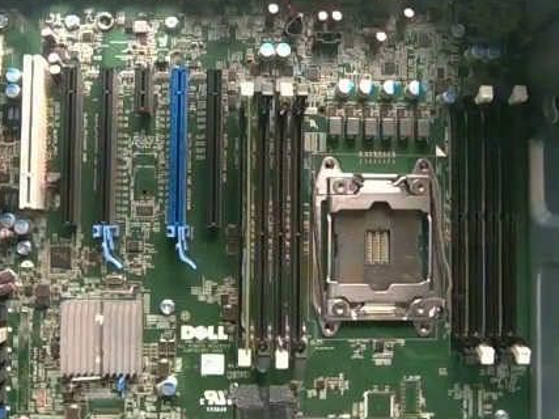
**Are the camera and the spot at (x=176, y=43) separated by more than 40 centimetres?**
no

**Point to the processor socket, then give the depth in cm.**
(x=377, y=246), 30.8 centimetres

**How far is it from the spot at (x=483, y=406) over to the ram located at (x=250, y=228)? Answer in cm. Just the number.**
17.5

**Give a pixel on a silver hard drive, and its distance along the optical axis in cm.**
silver hard drive not found

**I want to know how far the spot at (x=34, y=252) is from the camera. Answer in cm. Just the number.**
28.8

